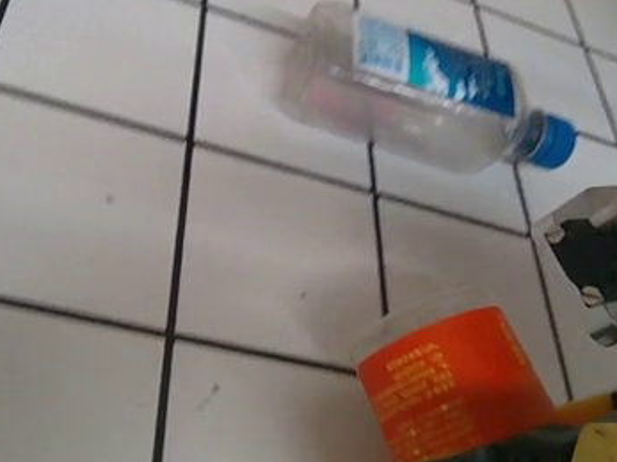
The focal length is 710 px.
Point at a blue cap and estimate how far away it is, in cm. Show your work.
Location: (559, 143)
Edges: (544, 167), (565, 120)
Size in pixels = √((565 - 544)² + (167 - 120)²) = 51 px
True size ≈ 2.8 cm
Depth = focal length × true size / size in pixels = 710 × 2.8 / 51 = 39.0 cm
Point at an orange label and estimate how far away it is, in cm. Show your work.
Location: (452, 388)
Edges: (378, 415), (527, 359)
Size in pixels = √((527 - 378)² + (415 - 359)²) = 159 px
True size ≈ 5.7 cm
Depth = focal length × true size / size in pixels = 710 × 5.7 / 159 = 25.5 cm
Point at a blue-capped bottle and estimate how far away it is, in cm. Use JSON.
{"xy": [376, 80], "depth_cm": 33.7}
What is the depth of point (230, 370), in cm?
27.7
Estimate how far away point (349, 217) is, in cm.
34.6
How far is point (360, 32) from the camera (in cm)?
34.6
